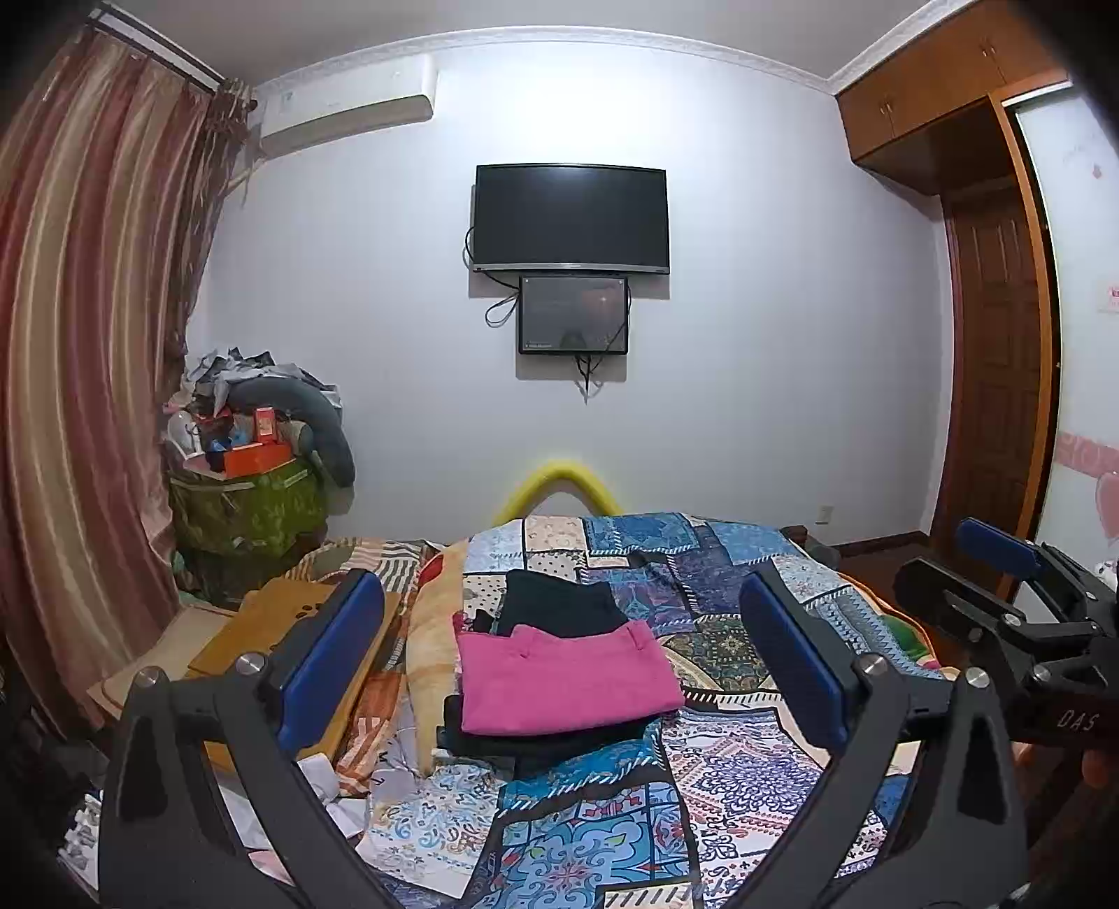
please estimate depth for the folded black garment Answer: 0.645 m
please estimate depth for the smaller screen Answer: 1.489 m
how wide would u say the smaller screen is Answer: 0.388 m
